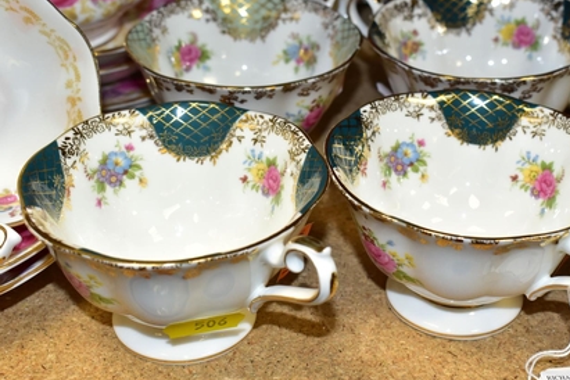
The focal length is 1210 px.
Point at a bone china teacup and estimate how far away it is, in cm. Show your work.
Location: (180, 221)
Endpoints: (20, 199), (327, 248)
Size in pixels = √((327 - 20)² + (248 - 199)²) = 311 px
True size ≈ 10.6 cm
Distance from the camera = focal length · true size / size in pixels = 1210 · 10.6 / 311 = 41.2 cm
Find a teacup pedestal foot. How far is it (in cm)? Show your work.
Location: (178, 346)
Endpoints: (115, 334), (244, 337)
Size in pixels = √((244 - 115)² + (337 - 334)²) = 129 px
True size ≈ 4.3 cm
Distance from the camera = focal length · true size / size in pixels = 1210 · 4.3 / 129 = 40.3 cm
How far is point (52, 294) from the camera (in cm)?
42.9
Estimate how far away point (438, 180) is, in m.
0.44
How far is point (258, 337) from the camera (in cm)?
41.1
